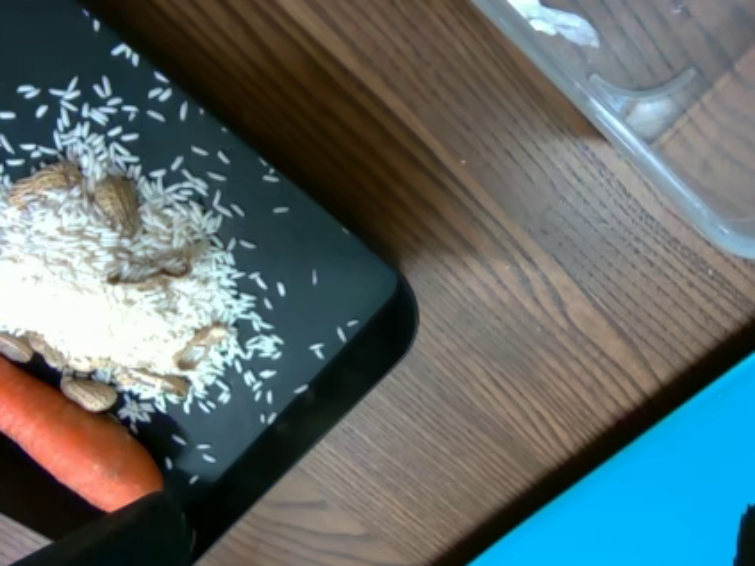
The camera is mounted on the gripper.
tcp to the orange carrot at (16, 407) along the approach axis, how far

Measured along the approach axis, the fingertips are short of the orange carrot at (16, 407) by 12.3 centimetres.

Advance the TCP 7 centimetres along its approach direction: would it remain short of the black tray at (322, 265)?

yes

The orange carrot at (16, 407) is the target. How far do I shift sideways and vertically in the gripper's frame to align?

In the tool frame, pointing the fingers straight at the orange carrot at (16, 407) calls for a shift of 18.3 centimetres left and 6.4 centimetres down.

